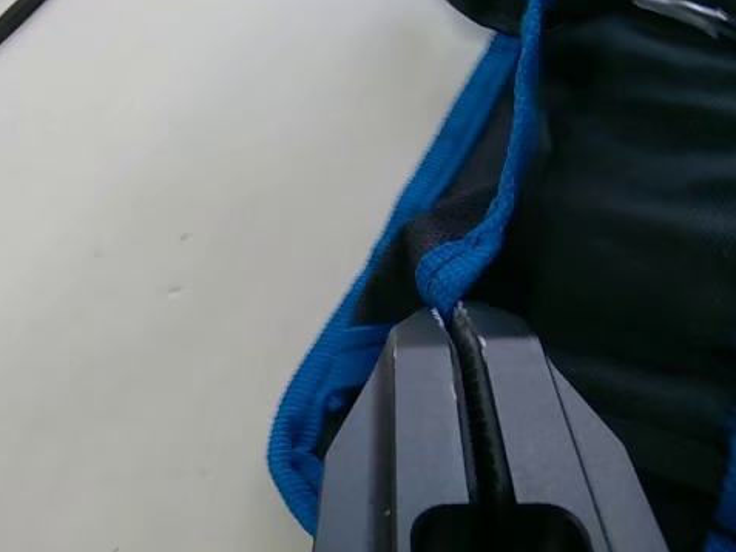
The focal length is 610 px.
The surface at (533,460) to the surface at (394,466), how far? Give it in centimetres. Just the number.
1.5
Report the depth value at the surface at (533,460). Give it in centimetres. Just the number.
6.2
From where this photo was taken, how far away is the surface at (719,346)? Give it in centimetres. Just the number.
9.9
